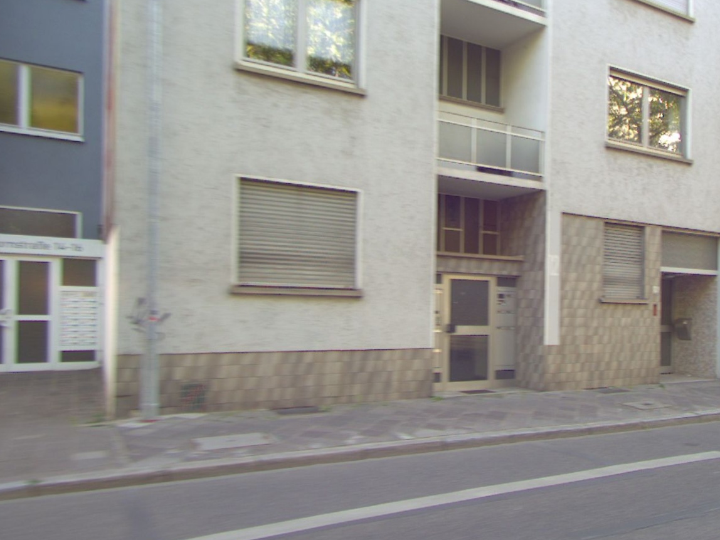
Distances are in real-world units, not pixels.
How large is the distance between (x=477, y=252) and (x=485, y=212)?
1773 mm

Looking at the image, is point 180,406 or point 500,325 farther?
point 500,325

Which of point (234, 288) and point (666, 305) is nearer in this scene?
point (234, 288)

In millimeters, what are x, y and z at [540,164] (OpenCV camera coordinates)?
(3256, -1829, 10898)

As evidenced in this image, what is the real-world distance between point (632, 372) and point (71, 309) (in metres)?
11.0

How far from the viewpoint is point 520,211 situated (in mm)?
11310

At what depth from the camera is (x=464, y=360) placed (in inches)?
499

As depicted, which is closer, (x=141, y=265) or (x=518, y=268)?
(x=141, y=265)

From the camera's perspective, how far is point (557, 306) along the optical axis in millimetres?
10908

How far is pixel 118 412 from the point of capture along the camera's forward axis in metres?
7.96

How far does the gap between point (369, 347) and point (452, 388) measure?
1908mm

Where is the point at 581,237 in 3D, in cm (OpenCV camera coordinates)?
(414, -60, 1119)

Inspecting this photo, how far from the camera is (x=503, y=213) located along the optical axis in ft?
38.7

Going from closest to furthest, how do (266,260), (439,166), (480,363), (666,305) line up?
1. (266,260)
2. (439,166)
3. (480,363)
4. (666,305)

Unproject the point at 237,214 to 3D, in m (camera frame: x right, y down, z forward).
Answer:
(-1.63, -0.72, 8.67)

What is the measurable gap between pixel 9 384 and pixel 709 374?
518 inches

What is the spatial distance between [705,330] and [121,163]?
39.7ft

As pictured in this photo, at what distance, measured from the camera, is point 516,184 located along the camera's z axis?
10.9 metres

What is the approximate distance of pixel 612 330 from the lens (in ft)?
37.6

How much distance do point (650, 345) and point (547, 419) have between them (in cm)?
520

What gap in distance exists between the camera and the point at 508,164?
35.3 ft

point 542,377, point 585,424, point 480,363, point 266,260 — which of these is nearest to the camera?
point 585,424

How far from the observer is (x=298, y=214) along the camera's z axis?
29.7 feet
